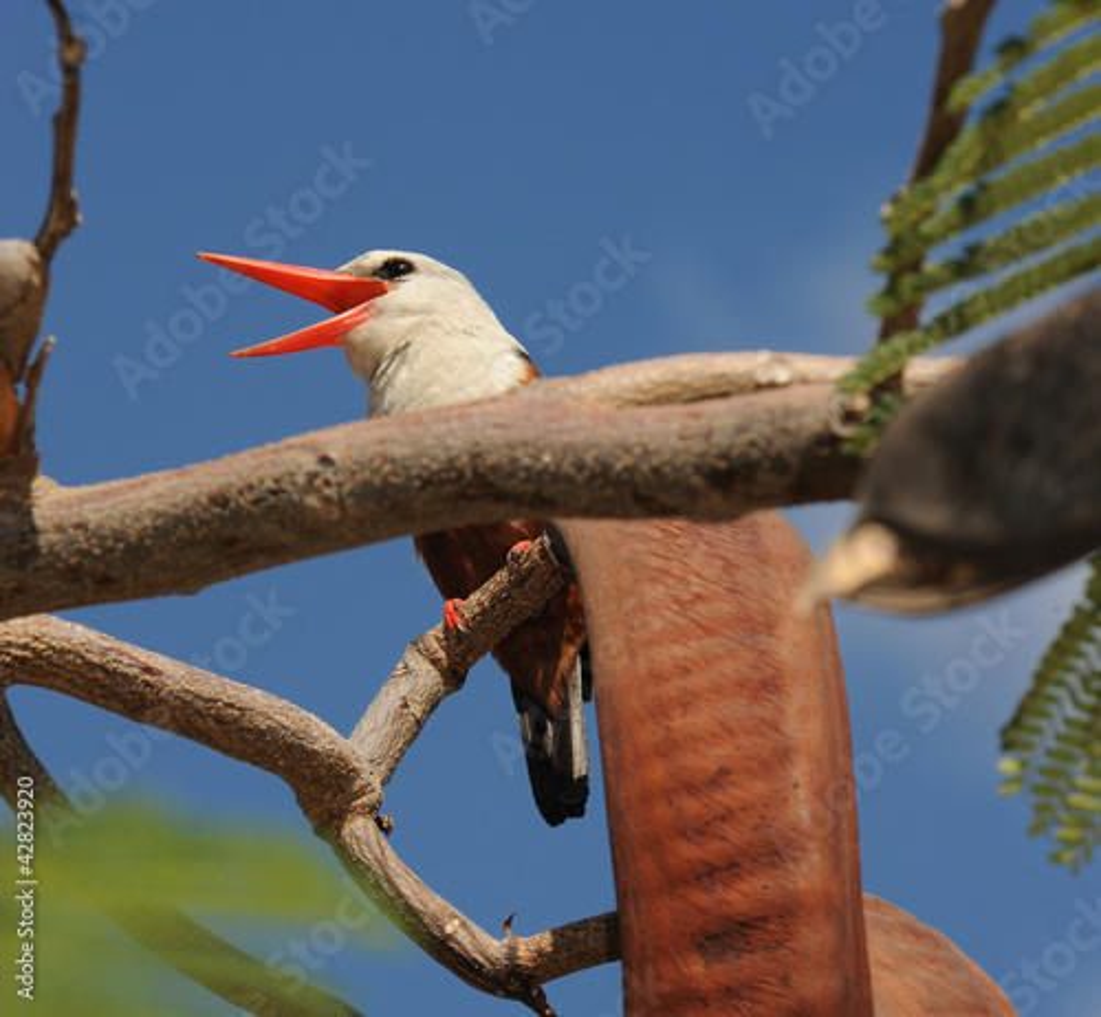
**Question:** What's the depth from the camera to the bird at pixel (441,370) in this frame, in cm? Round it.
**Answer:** Close to 59 centimeters.

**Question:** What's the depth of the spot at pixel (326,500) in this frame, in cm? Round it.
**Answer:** Close to 32 centimeters.

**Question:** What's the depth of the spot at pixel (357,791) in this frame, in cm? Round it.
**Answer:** Close to 46 centimeters.

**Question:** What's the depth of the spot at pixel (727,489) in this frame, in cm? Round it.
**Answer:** Close to 31 centimeters.

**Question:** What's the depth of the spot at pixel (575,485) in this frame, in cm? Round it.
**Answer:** Close to 32 centimeters.

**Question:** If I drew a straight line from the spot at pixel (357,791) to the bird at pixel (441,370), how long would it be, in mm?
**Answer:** They're about 168 millimeters apart.

